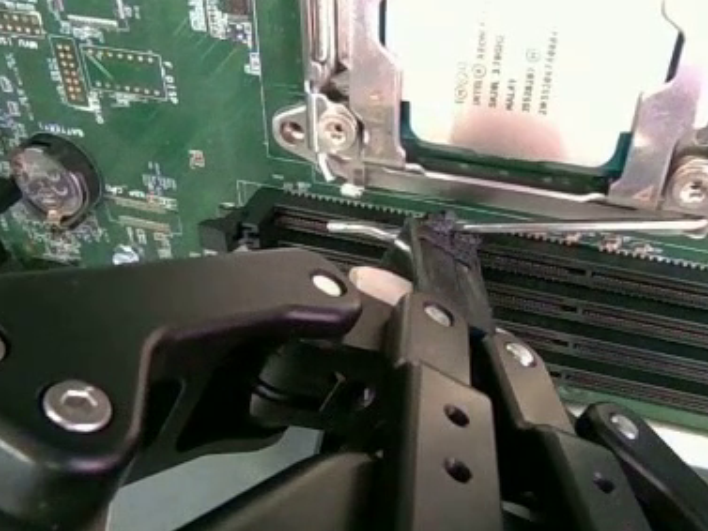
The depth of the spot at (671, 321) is 16 centimeters.
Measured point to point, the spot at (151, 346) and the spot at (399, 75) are 8 centimeters apart.
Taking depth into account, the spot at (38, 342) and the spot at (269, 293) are 3 centimeters apart.
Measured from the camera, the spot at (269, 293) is 10 centimeters away.
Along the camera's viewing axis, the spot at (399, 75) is 14 centimeters out.
